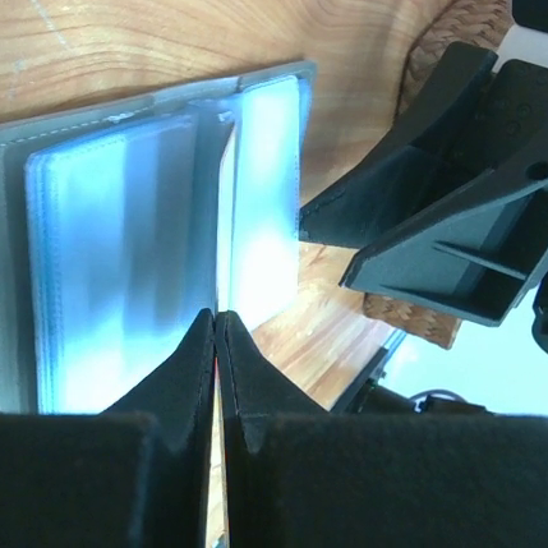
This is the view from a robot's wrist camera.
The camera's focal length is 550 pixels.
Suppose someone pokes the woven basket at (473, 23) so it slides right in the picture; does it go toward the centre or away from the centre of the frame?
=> away from the centre
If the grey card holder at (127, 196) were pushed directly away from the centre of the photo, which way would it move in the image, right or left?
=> left
